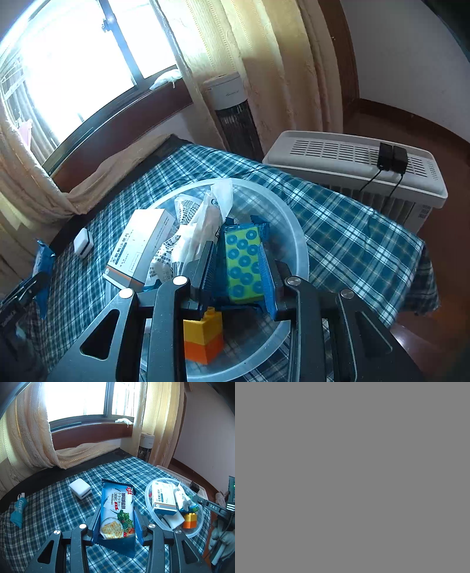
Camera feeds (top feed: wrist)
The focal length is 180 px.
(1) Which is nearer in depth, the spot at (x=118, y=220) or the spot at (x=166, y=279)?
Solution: the spot at (x=166, y=279)
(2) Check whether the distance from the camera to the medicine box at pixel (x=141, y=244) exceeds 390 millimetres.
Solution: no
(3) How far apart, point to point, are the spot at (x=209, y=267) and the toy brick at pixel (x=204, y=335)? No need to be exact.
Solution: about 58 millimetres
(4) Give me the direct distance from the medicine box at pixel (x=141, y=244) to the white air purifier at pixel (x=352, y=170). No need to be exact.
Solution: about 450 millimetres
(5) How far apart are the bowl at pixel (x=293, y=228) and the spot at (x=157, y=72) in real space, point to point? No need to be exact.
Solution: about 728 millimetres
